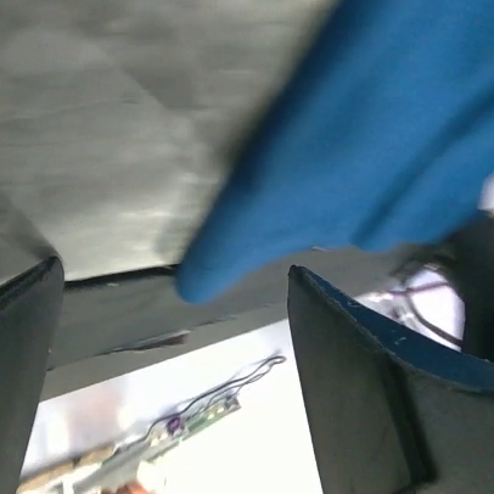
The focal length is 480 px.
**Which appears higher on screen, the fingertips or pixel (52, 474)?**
the fingertips

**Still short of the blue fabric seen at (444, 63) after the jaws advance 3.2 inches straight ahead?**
no

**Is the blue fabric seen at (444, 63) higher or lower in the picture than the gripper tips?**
higher

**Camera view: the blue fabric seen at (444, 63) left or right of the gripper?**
right

